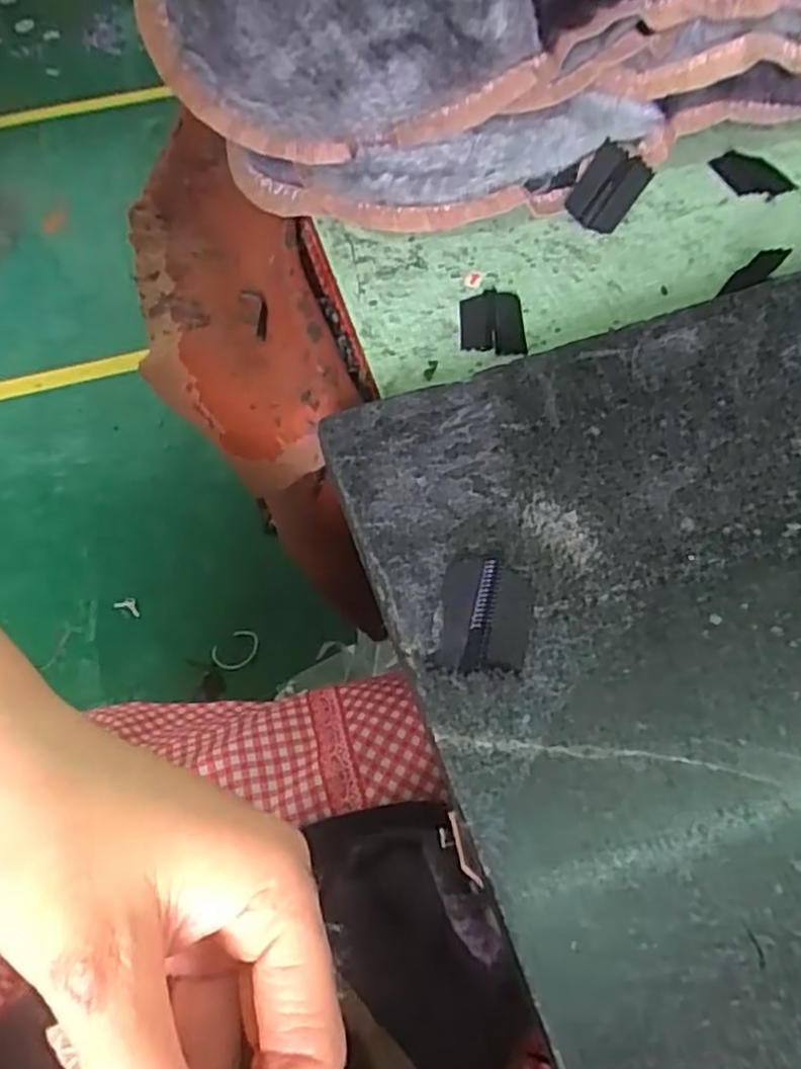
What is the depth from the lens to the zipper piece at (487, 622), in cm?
22.9
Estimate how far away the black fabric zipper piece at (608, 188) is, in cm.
36.8
